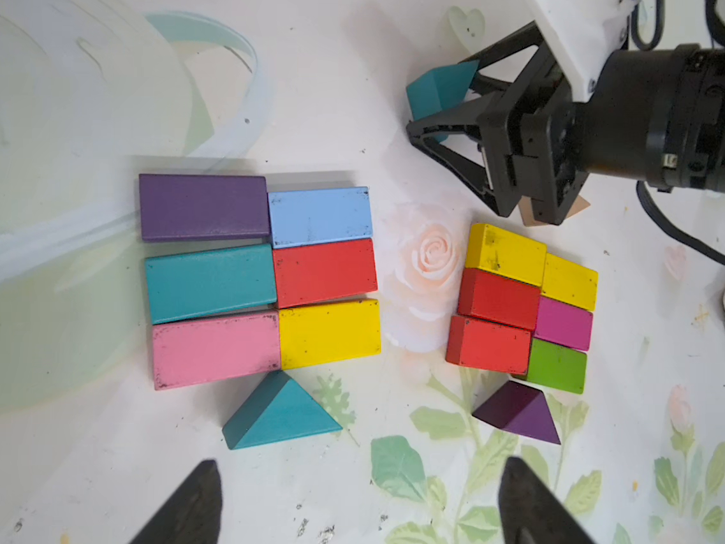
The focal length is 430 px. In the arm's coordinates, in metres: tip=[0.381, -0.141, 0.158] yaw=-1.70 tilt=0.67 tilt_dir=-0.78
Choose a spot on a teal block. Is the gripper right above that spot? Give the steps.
Teal block: at (202, 283)
Where the gripper would land: (249, 361)
Offset right in the image ≈ -0.023 m
Offset up in the image ≈ 0.037 m
Image right, in the arm's axes = (cos(yaw), sin(yaw)) = (cos(-1.70), sin(-1.70)) = (-0.129, -0.992)
Image up, in the arm's axes = (-sin(yaw), cos(yaw)) = (0.992, -0.129)
Move = offset right × image right + offset up × image up = -0.023 × (-0.129, -0.992) + 0.037 × (0.992, -0.129) = (0.040, 0.018) m
Goal = tip + move = (0.381, -0.141) + (0.040, 0.018) = (0.421, -0.123) m
Distance to move = √(0.040² + 0.018²) = 0.044 m
Lined up (within 0.02 m)? 0.044 ≥ 0.02, so no
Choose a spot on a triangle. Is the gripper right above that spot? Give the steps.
Triangle: at (278, 413)
Where the gripper would land: (249, 361)
Offset right in the image ≈ 0.012 m
Offset up in the image ≈ -0.023 m
Image right, in the arm's axes = (cos(yaw), sin(yaw)) = (cos(-1.70), sin(-1.70)) = (-0.129, -0.992)
Image up, in the arm's axes = (-sin(yaw), cos(yaw)) = (0.992, -0.129)
Move = offset right × image right + offset up × image up = 0.012 × (-0.129, -0.992) + (-0.023) × (0.992, -0.129) = (-0.024, -0.009) m
Goal = tip + move = (0.381, -0.141) + (-0.024, -0.009) = (0.357, -0.150) m
Distance to move = √((-0.024)² + (-0.009)²) = 0.026 m
Lined up (within 0.02 m)? 0.026 ≥ 0.02, so no
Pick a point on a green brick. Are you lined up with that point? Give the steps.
Green brick: at (555, 365)
Where the gripper would land: (249, 361)
Offset right in the image ≈ 0.221 m
Offset up in the image ≈ -0.024 m
Image right, in the arm's axes = (cos(yaw), sin(yaw)) = (cos(-1.70), sin(-1.70)) = (-0.129, -0.992)
Image up, in the arm's axes = (-sin(yaw), cos(yaw)) = (0.992, -0.129)
Move = offset right × image right + offset up × image up = 0.221 × (-0.129, -0.992) + (-0.024) × (0.992, -0.129) = (-0.052, -0.216) m
Goal = tip + move = (0.381, -0.141) + (-0.052, -0.216) = (0.329, -0.357) m
Distance to move = √((-0.052)² + (-0.216)²) = 0.222 m
Lined up (within 0.02 m)? 0.222 ≥ 0.02, so no
